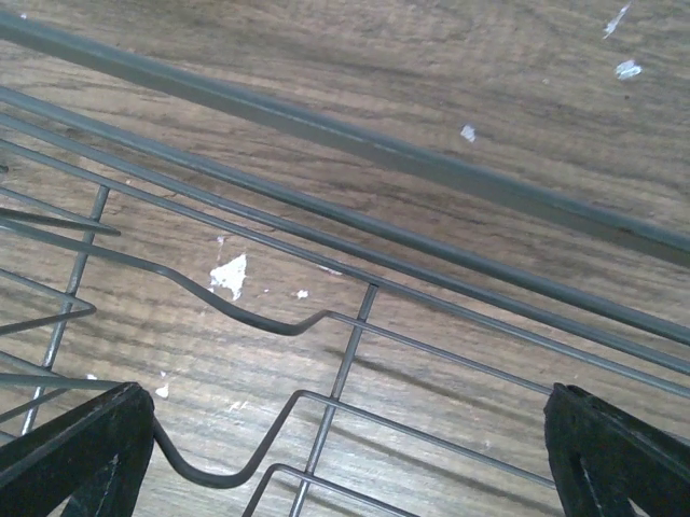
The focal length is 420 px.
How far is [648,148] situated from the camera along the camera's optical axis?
15.8 cm

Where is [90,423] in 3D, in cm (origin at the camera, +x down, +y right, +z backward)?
(2.9, -4.4, -7.3)

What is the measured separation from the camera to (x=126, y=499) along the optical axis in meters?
0.08

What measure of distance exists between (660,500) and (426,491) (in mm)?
122

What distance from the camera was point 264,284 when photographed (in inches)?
6.80

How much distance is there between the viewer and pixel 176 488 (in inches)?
6.99

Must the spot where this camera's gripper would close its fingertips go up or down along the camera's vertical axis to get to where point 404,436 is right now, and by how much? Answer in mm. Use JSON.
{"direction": "down", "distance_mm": 37}

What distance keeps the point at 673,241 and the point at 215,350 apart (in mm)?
185

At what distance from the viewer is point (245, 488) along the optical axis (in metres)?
0.17

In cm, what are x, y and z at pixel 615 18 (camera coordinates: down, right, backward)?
(-9.1, 10.4, -15.8)

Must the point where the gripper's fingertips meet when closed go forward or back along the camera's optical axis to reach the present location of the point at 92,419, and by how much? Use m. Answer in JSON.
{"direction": "back", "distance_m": 0.021}

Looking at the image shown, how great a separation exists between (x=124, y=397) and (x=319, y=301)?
9.4 centimetres

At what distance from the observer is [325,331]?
0.17 m

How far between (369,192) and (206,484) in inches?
5.47

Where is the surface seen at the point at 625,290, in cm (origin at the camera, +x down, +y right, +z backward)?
(1.2, 10.8, -15.9)

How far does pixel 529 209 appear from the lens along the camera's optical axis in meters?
0.16

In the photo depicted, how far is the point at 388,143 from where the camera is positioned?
6.58 inches

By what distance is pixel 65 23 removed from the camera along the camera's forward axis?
0.18 m

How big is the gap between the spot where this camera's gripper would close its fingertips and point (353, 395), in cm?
7.8

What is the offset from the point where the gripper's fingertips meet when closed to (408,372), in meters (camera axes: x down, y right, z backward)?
(0.011, 0.024, -0.072)

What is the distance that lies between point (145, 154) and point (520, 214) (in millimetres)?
156
